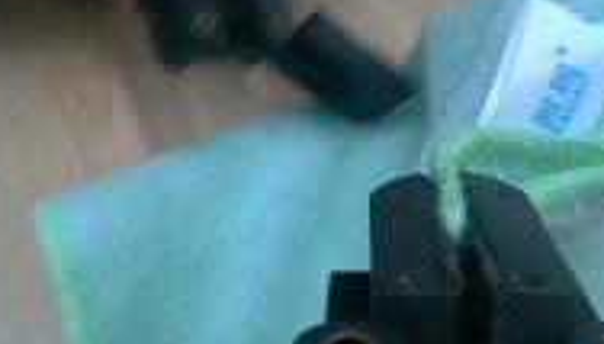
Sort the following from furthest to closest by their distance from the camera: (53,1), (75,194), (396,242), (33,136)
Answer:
(53,1) > (33,136) > (75,194) > (396,242)

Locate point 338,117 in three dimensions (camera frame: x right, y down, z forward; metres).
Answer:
(0.012, -0.017, 0.214)

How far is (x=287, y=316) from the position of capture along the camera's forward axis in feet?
0.611

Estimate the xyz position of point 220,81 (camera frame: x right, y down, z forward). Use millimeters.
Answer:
(-27, -30, 243)

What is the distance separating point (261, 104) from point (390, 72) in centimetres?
5.1

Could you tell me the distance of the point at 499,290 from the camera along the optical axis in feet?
0.239

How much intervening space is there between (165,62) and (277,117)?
0.141 ft

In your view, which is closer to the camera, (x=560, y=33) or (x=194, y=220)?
(x=560, y=33)

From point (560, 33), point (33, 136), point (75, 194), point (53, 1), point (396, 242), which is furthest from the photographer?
point (53, 1)

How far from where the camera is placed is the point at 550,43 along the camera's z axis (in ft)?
0.459

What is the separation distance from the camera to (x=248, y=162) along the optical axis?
0.209 meters

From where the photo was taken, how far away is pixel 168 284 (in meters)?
0.196

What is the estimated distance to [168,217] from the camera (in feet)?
0.670

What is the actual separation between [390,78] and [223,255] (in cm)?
6.9

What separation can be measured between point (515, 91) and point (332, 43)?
66mm

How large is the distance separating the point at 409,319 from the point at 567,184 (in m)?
0.063

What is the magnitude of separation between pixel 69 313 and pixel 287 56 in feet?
0.305

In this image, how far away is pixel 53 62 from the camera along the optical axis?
0.261 m

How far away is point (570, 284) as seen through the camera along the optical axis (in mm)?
72

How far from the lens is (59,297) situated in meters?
0.204

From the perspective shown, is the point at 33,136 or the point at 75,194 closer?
the point at 75,194

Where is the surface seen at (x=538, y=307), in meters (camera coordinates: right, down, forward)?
(0.025, 0.014, 0.071)
